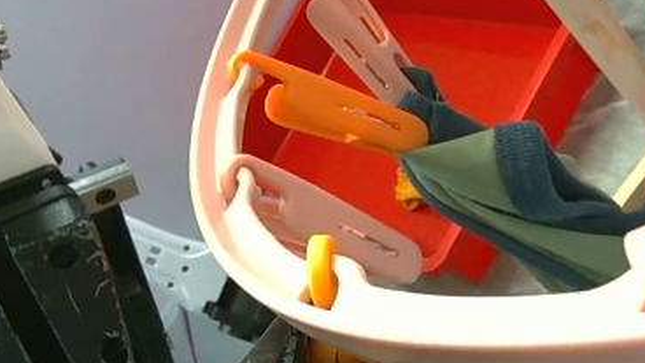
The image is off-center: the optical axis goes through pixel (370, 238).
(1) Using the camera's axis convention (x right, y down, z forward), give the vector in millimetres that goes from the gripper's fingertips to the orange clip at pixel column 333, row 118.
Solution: (-5, -54, 57)
